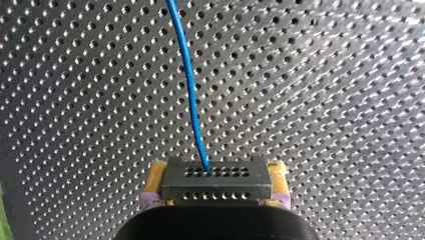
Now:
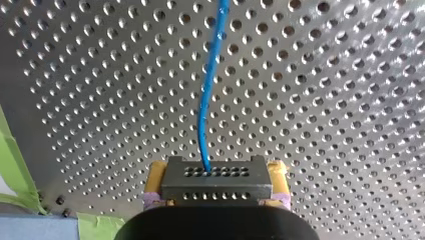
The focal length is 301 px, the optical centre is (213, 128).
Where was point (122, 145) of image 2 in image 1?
[86, 226]
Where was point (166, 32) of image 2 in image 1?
[111, 158]
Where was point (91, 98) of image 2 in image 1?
[65, 196]
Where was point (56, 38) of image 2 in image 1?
[45, 162]
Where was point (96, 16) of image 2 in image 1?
[70, 151]
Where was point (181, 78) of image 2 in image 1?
[123, 182]
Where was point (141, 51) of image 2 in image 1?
[97, 168]
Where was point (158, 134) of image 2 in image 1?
[111, 217]
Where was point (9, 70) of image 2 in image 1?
[13, 181]
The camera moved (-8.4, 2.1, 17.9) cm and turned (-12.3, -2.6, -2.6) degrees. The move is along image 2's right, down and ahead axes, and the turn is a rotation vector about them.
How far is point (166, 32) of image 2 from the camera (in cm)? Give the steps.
Same point in image 1: (111, 158)
Lens distortion: small
With the camera's turn undone = (111, 158) rotated by (12.3, 2.6, 2.6) degrees = (126, 89)
Parallax in y = 89 - 32 = 57 px
Pixels from centre = 89 - 128 = -39 px
Depth = (focal length * move down - pixels from centre * move ahead) / parallax = (301 * 2.1 - (-39) * 17.9) / 57 = (632.1 - (-698.1)) / 57 = 1330.2 / 57 = 23.3 cm
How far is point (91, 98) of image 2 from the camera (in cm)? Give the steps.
Same point in image 1: (65, 196)
Lens distortion: small
With the camera's turn undone = (65, 196) rotated by (12.3, 2.6, 2.6) degrees = (83, 123)
Parallax in y = 123 - 98 = 25 px
Pixels from centre = 123 - 128 = -5 px
Depth = (focal length * move down - pixels from centre * move ahead) / parallax = (301 * 2.1 - (-5) * 17.9) / 25 = (632.1 - (-89.5)) / 25 = 721.6 / 25 = 28.9 cm
